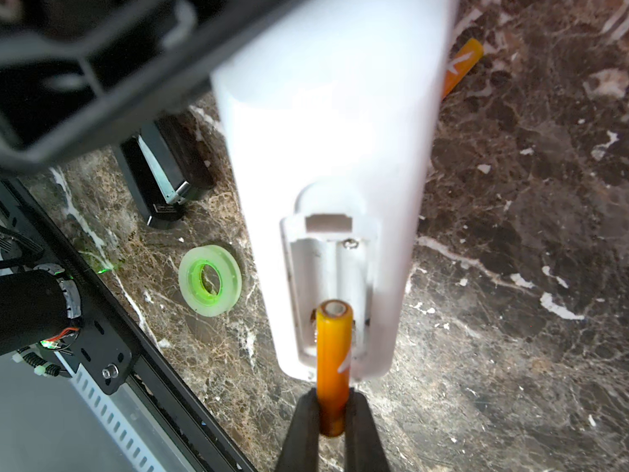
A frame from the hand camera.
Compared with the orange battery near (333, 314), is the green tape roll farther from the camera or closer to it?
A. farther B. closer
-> A
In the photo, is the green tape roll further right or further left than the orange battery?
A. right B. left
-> B
